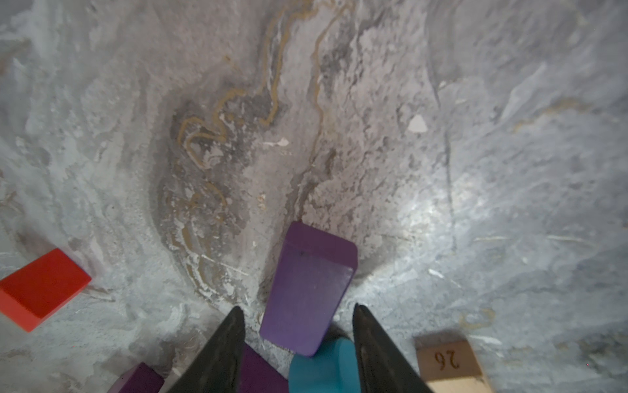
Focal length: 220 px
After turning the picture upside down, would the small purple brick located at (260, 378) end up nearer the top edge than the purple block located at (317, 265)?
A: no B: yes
B
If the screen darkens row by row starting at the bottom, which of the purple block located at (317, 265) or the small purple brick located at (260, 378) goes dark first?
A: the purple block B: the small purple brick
B
